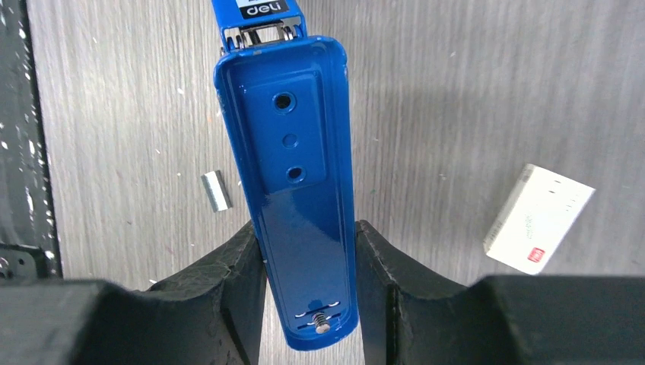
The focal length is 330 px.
camera-to-pixel (x=402, y=226) distance ... 9 inches.
Euclidean pixel (x=342, y=256)–pixel (x=395, y=24) ... 6 inches.
pixel (x=342, y=256) distance from lens ... 5 inches.
real distance pixel (x=268, y=99) to pixel (x=208, y=118) ... 6 inches.
nearer item, pixel (x=268, y=99) vs pixel (x=550, y=280) ... Pixel (x=550, y=280).
deeper of pixel (x=208, y=118) and pixel (x=395, y=24) ... Pixel (x=208, y=118).
